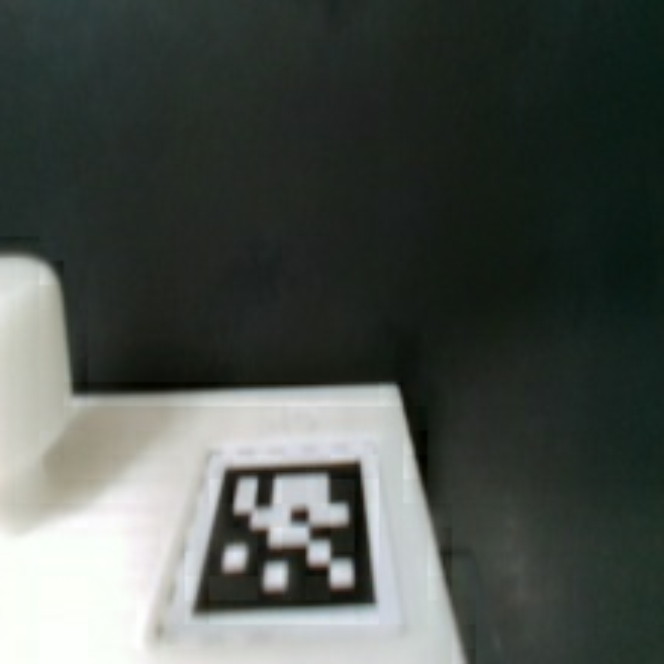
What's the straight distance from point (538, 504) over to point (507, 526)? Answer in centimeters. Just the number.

0.7

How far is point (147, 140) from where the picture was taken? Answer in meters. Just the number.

0.084

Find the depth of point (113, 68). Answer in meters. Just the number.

0.082

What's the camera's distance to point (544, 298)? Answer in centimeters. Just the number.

9.0

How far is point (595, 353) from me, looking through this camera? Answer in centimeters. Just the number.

9.3

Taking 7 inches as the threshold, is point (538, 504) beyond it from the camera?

No.

